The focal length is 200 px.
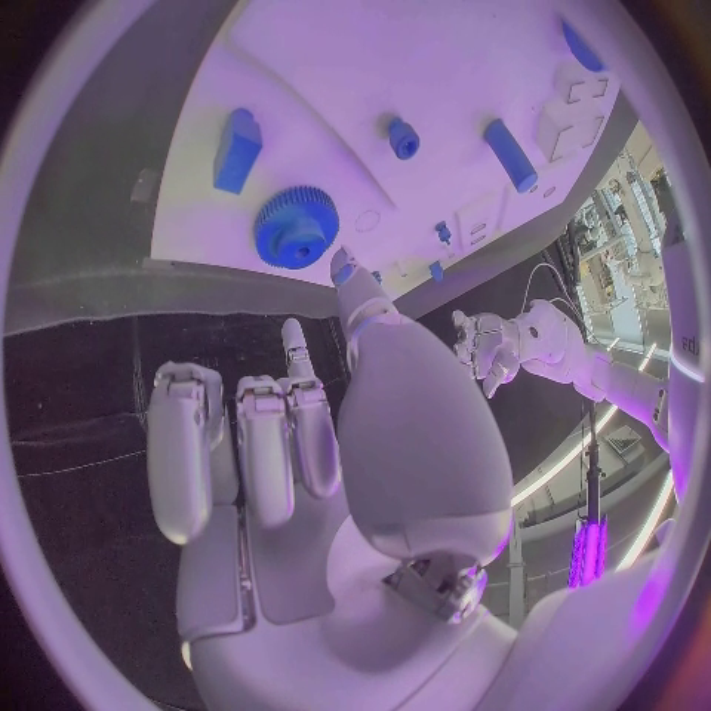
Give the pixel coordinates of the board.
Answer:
(371, 76)

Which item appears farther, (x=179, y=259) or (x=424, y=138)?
(x=179, y=259)

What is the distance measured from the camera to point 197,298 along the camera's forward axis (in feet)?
0.509

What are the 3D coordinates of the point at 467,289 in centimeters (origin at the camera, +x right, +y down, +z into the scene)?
(42.3, -18.6, 62.3)

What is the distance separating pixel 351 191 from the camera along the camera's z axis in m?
0.121

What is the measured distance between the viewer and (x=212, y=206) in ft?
0.285

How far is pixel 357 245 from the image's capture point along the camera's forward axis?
18.5 cm

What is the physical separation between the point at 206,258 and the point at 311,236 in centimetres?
8.1

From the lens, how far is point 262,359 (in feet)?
2.406

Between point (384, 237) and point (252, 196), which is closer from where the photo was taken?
point (252, 196)

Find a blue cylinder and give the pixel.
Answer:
(508, 156)

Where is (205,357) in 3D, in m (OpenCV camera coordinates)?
(-0.481, 0.008, 0.566)

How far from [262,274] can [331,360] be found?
2.773 ft

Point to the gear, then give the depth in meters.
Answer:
(295, 225), 0.109 meters

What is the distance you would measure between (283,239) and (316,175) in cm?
3.7

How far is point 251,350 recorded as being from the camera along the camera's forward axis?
0.698m

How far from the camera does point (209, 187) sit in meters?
0.076

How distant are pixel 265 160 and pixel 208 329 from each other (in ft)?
2.232

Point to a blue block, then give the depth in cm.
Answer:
(236, 148), 4.9 cm

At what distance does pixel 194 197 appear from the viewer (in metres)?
0.076

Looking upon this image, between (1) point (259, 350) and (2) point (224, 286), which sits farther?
(1) point (259, 350)
